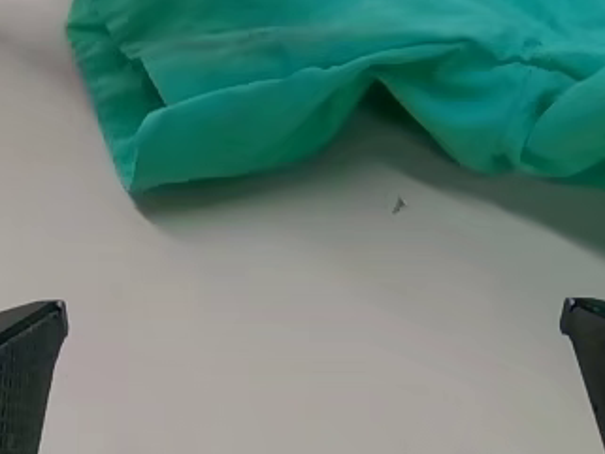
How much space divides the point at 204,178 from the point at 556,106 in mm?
100

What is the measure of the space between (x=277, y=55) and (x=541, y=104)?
7.6 cm

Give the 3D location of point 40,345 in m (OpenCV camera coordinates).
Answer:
(-0.033, 0.015, 0.091)

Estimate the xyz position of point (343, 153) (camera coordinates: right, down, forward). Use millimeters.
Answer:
(12, -22, 227)

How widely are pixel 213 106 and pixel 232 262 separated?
42 millimetres

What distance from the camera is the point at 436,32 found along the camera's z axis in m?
0.22

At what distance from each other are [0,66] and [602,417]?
0.700 ft

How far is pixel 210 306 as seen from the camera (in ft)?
0.60

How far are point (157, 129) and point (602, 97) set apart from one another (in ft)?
0.38

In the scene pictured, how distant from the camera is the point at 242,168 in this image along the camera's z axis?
0.681 ft

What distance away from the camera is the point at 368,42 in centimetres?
21.7

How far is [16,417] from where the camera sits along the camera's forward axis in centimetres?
8.1

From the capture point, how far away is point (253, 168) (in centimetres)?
21.1

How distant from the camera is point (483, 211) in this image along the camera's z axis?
0.714 ft

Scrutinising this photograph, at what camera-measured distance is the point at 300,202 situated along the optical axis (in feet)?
0.69

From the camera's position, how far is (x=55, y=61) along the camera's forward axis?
0.804 feet

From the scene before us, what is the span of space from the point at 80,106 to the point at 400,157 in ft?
0.33

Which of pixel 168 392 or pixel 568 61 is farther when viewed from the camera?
pixel 568 61

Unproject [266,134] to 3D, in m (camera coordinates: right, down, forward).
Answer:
(-0.010, -0.025, 0.204)
